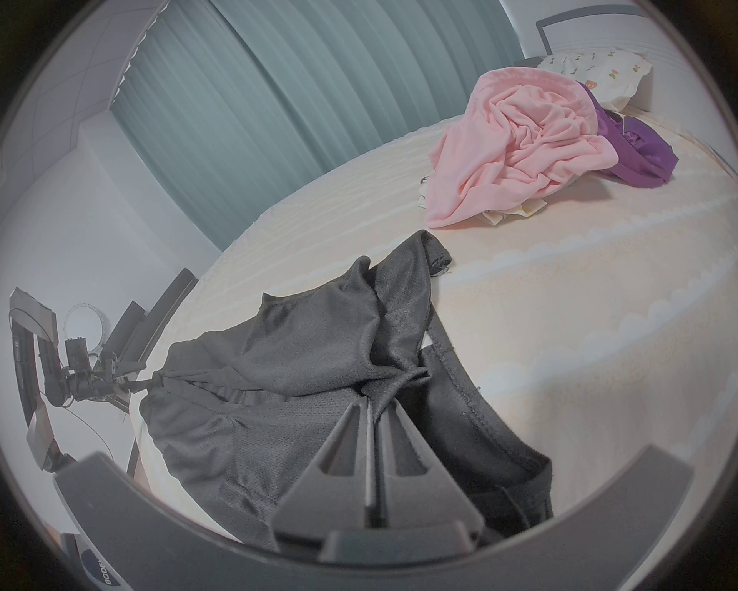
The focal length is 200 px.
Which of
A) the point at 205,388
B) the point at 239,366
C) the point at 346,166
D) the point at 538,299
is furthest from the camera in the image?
the point at 346,166

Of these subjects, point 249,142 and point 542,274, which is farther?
point 249,142

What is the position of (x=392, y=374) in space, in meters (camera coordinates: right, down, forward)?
(0.011, 0.038, 0.092)

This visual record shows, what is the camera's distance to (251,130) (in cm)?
109.9

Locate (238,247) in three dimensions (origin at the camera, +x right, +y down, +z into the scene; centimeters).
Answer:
(-60.0, -22.3, 80.2)

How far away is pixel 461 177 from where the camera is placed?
0.15 metres

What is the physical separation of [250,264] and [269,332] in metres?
0.36

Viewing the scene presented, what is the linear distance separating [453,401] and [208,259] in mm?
2701

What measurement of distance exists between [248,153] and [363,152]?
0.94m

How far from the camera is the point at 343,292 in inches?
5.66

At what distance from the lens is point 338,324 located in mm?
131

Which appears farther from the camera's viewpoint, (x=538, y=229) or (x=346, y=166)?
(x=346, y=166)

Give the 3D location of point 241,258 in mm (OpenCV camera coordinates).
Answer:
(-411, -120, 573)

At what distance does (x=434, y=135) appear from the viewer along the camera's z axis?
1.784 ft

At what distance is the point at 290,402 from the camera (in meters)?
0.11

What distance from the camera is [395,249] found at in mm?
150

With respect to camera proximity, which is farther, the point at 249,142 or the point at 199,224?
the point at 199,224

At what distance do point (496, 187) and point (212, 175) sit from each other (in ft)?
7.33

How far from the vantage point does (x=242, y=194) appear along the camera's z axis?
1530 millimetres

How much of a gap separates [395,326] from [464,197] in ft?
0.41

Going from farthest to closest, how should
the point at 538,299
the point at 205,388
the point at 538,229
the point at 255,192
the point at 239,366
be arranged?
the point at 255,192, the point at 205,388, the point at 239,366, the point at 538,229, the point at 538,299

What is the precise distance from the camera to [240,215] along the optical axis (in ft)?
5.58

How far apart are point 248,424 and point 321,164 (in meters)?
1.61
